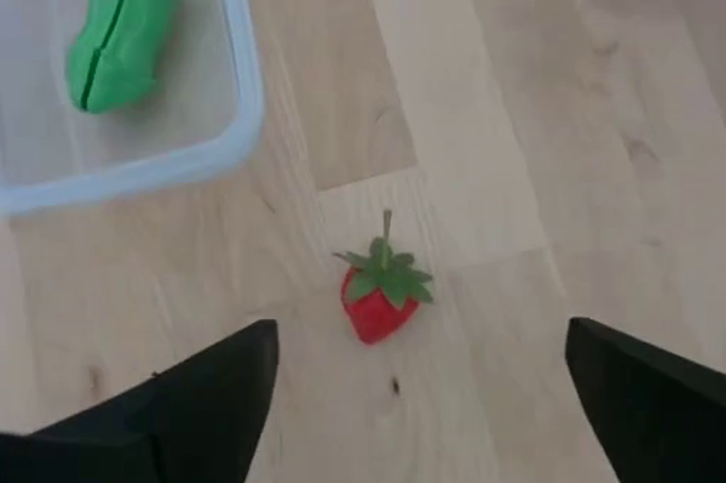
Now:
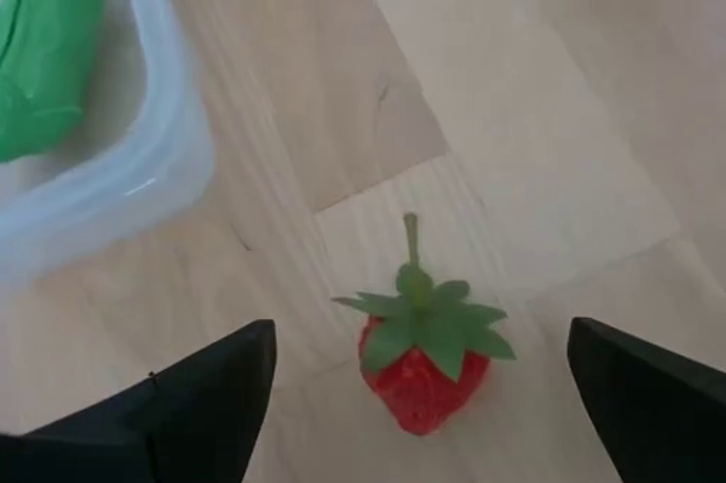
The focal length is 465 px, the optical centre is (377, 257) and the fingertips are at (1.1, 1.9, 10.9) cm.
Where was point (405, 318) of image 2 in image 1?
[374, 271]
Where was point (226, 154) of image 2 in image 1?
[262, 137]
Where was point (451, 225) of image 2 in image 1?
[410, 216]
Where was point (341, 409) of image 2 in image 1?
[320, 322]
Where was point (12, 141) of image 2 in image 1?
[108, 101]
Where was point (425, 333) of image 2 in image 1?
[385, 282]
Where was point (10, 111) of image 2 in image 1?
[111, 79]
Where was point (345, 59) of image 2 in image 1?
[356, 82]
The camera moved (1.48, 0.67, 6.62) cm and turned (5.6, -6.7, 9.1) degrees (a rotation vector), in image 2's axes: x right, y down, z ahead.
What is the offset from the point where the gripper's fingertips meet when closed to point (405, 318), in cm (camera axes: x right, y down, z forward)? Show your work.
In image 1: (374, 271)
Lens distortion: small
Corrected for the turn = (374, 271) rotated by (-5.6, 6.7, -9.1) degrees = (435, 313)
Parallax in x = 435 - 405 = 30 px
Pixels from centre = 435 - 377 = 58 px
Depth = (focal length * move right - pixels from centre * move ahead) / parallax = (465 * 1.48 - 58 * 6.62) / 30 = (688.2 - 383.96) / 30 = 304.24 / 30 = 10.1 cm
Right of the camera = (x - centre x) * depth / focal length = (405 - 377) * 10.1 / 465 = 0.6 cm
Down from the camera = (y - centre y) * depth / focal length = (318 - 257) * 10.1 / 465 = 1.3 cm
Offset = (right, down, depth) - fingertips = (0.6, 1.3, 10.1) - (1.1, 1.9, 10.9) = (-0.5, -0.6, -0.8) cm
Is that point where the fingertips would close? yes
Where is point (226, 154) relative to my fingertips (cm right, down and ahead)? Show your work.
In image 1: (262, 137)
Lens distortion: small
Corrected for the turn = (262, 137) rotated by (-5.6, 6.7, -9.1) degrees = (307, 201)
Parallax in x = 307 - 226 = 81 px
Pixels from centre = 307 - 377 = -70 px
Depth = (focal length * move right - pixels from centre * move ahead) / parallax = (465 * 1.48 - (-70) * 6.62) / 81 = (688.2 - (-463.4)) / 81 = 1151.6 / 81 = 14.2 cm
Right of the camera = (x - centre x) * depth / focal length = (226 - 377) * 14.2 / 465 = -4.6 cm
Down from the camera = (y - centre y) * depth / focal length = (154 - 257) * 14.2 / 465 = -3.1 cm
Offset = (right, down, depth) - fingertips = (-4.6, -3.1, 14.2) - (1.1, 1.9, 10.9) = (-5.7, -5.0, 3.3) cm
Is that point where the fingertips would close? no
